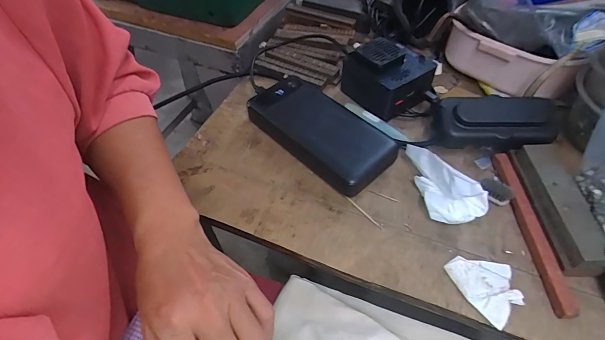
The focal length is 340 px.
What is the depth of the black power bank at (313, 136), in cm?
35.3
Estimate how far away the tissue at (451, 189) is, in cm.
29.9
